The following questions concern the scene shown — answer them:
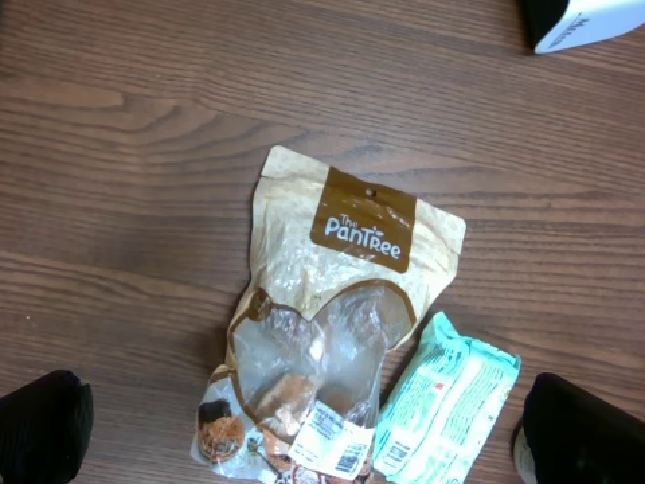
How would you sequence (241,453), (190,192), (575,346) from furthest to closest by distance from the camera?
(575,346) > (190,192) > (241,453)

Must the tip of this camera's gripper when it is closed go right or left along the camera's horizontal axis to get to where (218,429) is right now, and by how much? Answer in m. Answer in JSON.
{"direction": "left", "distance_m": 0.060}

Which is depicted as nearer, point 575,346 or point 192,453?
point 192,453

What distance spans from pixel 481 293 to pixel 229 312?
7.47 inches

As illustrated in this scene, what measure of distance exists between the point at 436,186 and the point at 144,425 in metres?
0.273

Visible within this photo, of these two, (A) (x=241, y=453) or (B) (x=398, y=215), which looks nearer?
(A) (x=241, y=453)

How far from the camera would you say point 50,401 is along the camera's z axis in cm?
7.9

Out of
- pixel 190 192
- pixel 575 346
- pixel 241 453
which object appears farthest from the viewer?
pixel 575 346

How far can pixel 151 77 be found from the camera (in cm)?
29.9

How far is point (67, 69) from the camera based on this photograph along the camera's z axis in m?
0.290

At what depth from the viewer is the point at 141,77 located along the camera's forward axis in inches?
11.72

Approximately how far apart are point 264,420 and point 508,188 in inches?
9.65

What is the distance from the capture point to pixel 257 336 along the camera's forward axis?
0.288 m

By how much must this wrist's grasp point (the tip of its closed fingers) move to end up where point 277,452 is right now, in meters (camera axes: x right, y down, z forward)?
(-0.023, 0.103, 0.187)

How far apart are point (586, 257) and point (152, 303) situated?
330mm

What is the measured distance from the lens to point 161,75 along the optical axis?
300mm

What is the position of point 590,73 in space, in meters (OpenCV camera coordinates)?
(0.207, -0.131, 0.349)

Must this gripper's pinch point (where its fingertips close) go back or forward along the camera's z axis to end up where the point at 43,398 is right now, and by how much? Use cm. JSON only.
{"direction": "back", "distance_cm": 1.8}

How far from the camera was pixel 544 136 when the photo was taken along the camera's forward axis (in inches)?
13.55

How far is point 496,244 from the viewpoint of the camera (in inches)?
13.35

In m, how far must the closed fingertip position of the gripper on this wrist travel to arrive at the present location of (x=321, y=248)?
0.191

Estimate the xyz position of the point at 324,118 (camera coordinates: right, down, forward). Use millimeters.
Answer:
(1, -89, 318)

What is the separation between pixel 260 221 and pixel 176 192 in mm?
64

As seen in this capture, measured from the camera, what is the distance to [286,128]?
31.4cm

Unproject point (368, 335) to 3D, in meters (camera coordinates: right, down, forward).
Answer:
(0.030, 0.061, 0.288)

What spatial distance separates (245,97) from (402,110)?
0.116 meters
